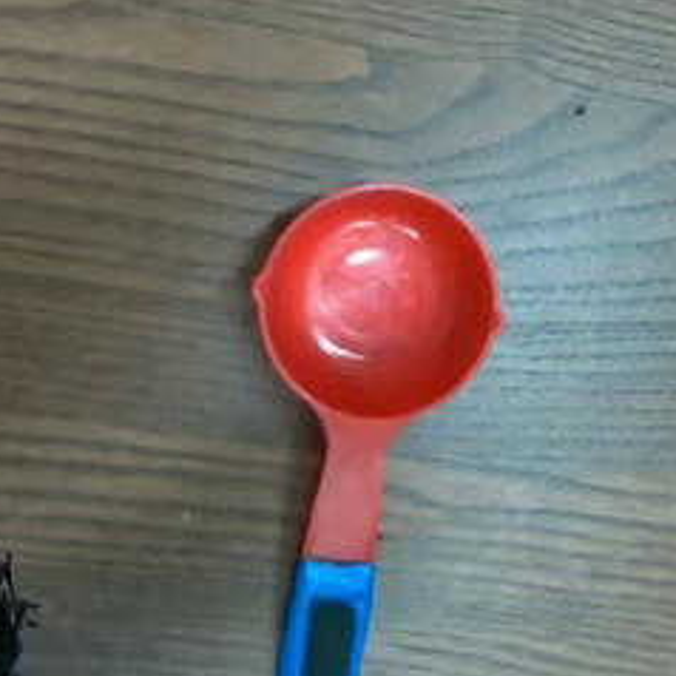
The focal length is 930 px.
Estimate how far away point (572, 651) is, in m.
0.28
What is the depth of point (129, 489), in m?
0.26
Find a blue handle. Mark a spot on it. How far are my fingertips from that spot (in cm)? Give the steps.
Where the fingertips would meet: at (449, 607), depth ~ 9.5 cm
Blue handle: at (330, 595), depth ~ 25.6 cm
Ahead = object depth - fingertip depth = 25.6 - 9.5 = 16.1 cm
Right of the fingertips ~ -3.5 cm
Down from the fingertips ~ 5.3 cm
Total distance = sqrt(ahead**2 + right**2 + down**2) = sqrt(16.1**2 + (-3.5)**2 + 5.3**2) = 17.3 cm
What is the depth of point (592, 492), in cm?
28.8
